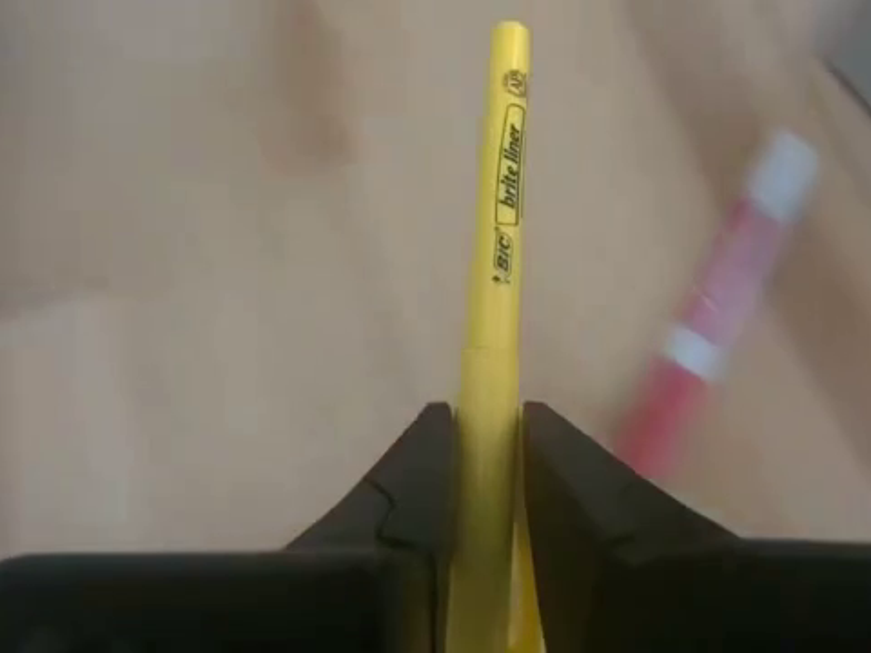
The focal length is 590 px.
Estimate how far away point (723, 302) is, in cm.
18.6
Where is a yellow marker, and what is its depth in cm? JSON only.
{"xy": [487, 409], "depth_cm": 10.0}
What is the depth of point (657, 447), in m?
0.175
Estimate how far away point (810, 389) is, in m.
0.178
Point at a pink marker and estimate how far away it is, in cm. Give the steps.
Position in the image: (768, 209)
Opposite edges: (693, 292), (746, 319)
Size in the image = √((746 - 693)² + (319 - 292)²) = 59 px
Actual size ≈ 1.8 cm
Depth = focal length × actual size / size in the image = 590 × 1.8 / 59 = 18.0 cm
